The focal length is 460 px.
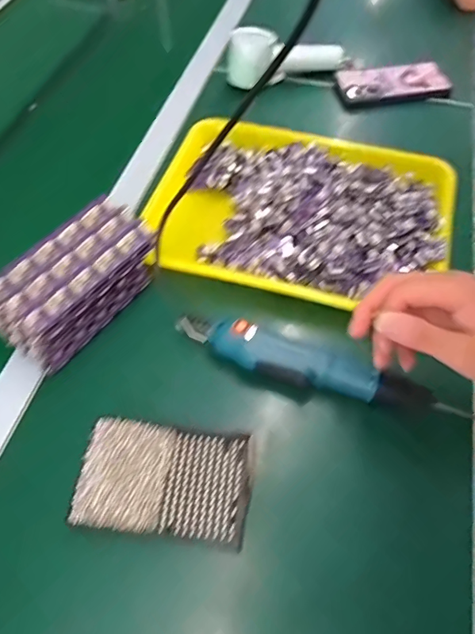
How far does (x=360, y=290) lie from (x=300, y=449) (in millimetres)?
194

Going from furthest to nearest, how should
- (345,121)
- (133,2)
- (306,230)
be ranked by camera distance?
1. (133,2)
2. (345,121)
3. (306,230)

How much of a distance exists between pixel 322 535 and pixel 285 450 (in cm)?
9.6

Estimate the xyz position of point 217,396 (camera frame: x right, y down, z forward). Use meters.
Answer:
(-0.024, 0.095, 0.549)

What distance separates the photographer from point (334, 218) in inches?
19.70

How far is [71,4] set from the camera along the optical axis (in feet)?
2.87

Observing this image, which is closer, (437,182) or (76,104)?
(437,182)

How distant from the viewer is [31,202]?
1.03m

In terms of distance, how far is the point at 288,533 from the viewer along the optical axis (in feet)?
1.65

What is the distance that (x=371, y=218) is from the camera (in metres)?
0.49

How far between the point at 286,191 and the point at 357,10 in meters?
1.11

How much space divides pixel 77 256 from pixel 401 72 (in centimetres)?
57.0

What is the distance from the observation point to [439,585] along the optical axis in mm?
447

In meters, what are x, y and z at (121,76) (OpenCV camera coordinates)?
(-0.238, -0.491, 0.937)

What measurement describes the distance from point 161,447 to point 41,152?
2.807ft

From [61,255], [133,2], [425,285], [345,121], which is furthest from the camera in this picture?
[133,2]

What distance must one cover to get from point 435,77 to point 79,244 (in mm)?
578

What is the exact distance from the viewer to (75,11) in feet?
2.88

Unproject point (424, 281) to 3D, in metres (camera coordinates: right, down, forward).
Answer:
(0.137, -0.026, 0.336)

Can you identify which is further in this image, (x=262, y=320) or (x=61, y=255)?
(x=262, y=320)

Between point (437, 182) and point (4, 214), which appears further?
point (4, 214)

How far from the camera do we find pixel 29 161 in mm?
1000

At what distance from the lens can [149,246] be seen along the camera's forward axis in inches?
17.80
